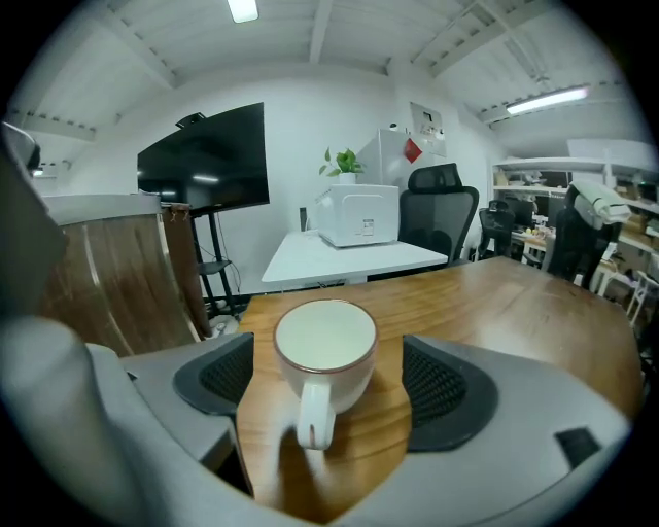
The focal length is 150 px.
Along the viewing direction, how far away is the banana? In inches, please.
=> Not found.
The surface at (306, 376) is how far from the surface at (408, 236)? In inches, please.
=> 42.4
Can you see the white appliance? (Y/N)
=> Y.
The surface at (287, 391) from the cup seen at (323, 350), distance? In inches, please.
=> 4.3
